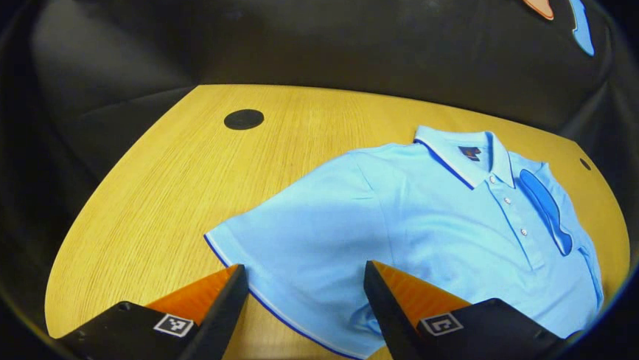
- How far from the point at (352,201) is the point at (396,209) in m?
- 0.040 meters
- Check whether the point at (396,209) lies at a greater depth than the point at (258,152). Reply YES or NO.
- NO
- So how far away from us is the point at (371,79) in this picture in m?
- 0.361 meters
